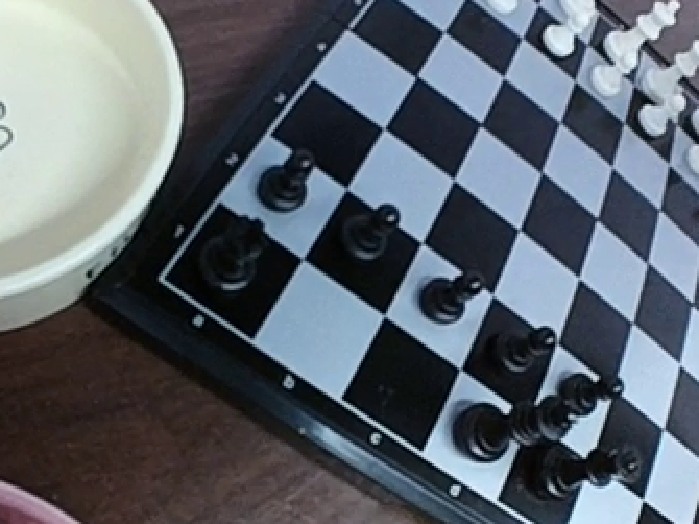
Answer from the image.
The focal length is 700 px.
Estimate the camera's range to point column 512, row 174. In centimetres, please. ~26.9 cm
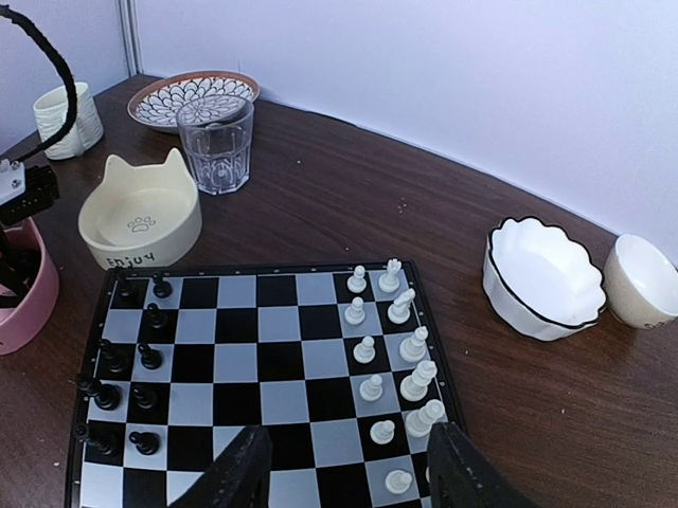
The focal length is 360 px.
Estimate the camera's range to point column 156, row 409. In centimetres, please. ~20.6 cm
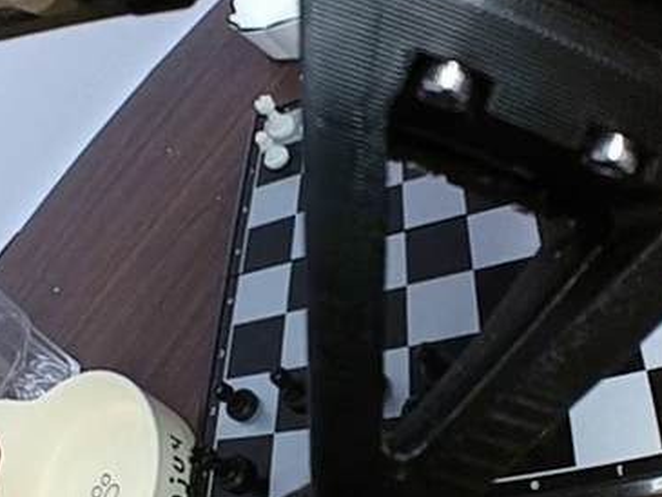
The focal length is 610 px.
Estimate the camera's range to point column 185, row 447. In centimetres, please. ~28.0 cm
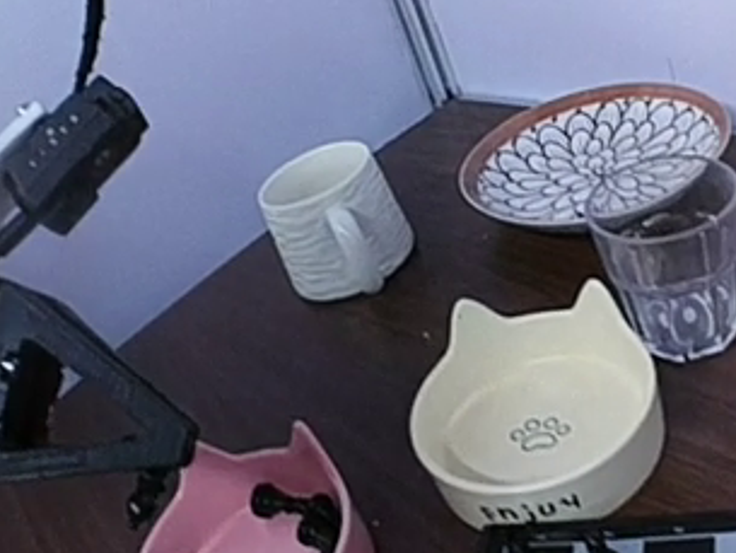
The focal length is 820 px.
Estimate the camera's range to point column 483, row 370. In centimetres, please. ~45.7 cm
